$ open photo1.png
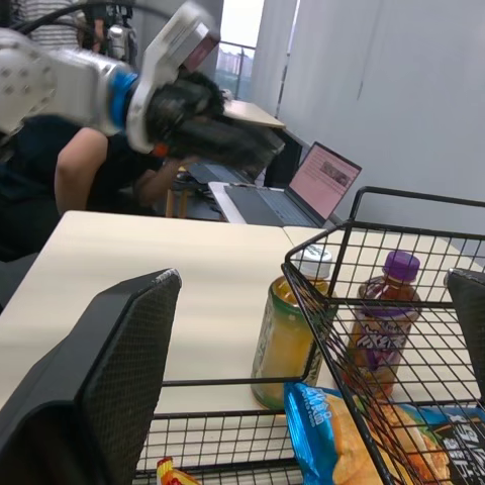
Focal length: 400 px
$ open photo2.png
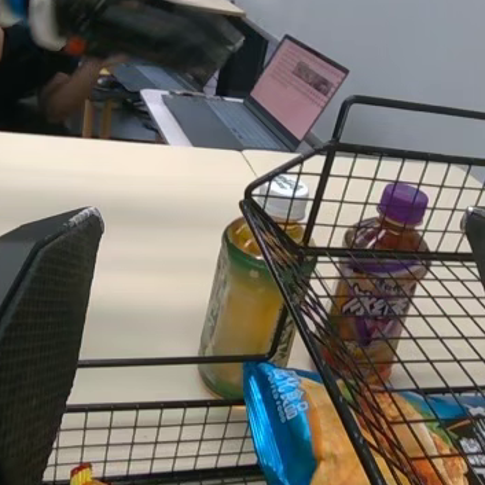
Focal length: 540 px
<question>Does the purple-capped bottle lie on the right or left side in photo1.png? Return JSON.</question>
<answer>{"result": "right"}</answer>
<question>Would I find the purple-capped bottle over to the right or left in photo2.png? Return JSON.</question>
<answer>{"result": "right"}</answer>
